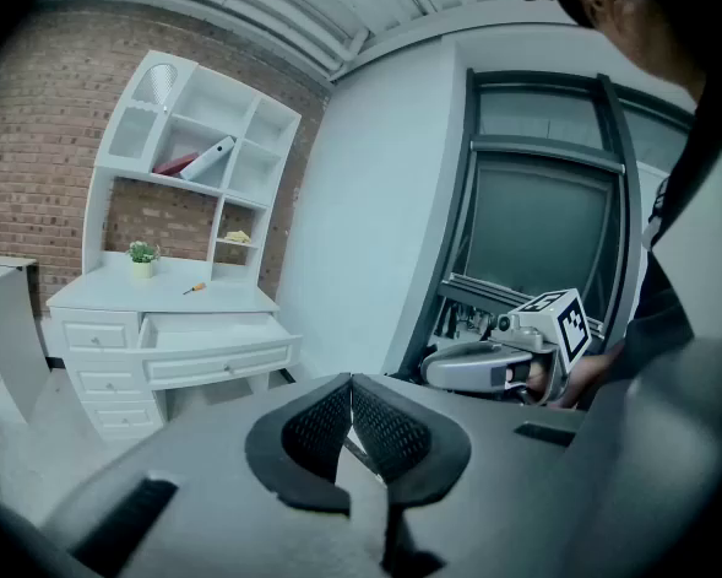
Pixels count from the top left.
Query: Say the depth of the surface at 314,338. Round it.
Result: approximately 121 cm
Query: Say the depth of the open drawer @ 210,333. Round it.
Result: approximately 67 cm
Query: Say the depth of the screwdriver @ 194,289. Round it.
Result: approximately 71 cm
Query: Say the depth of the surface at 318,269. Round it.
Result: approximately 121 cm
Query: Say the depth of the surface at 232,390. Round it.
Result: approximately 107 cm
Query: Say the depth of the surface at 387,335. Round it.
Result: approximately 86 cm
